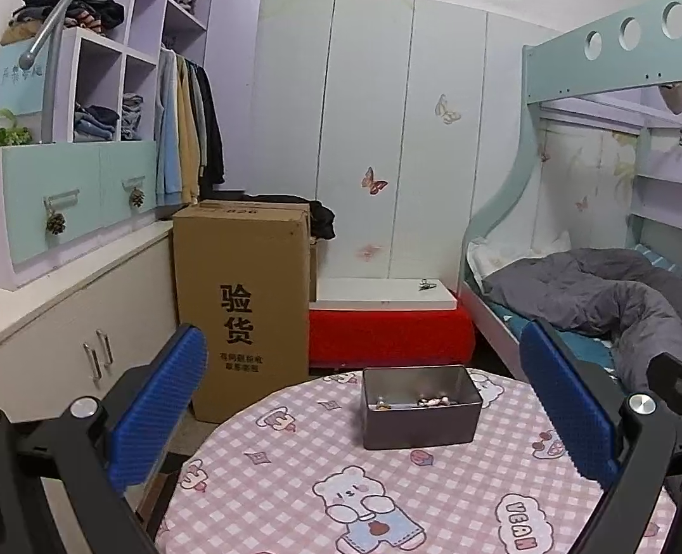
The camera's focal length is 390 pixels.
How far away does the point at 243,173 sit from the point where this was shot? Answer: 1.741 meters
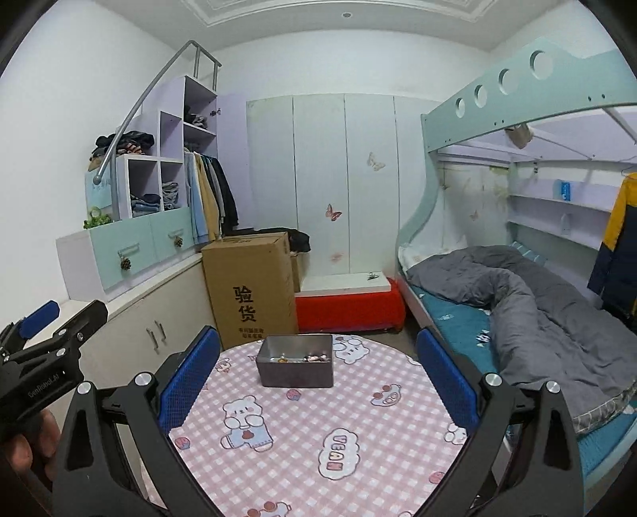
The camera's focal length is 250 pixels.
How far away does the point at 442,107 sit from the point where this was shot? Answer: 1.224 meters
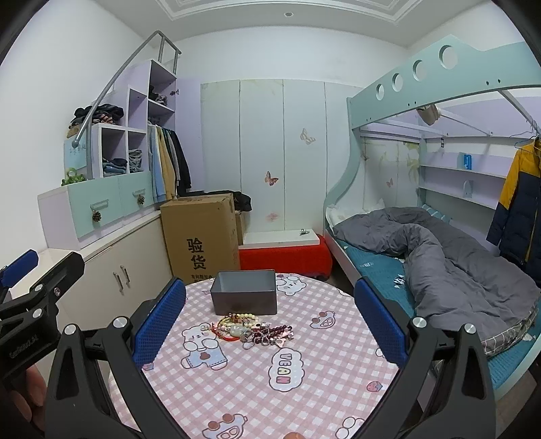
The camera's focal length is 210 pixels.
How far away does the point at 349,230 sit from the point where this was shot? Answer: 1.546 meters
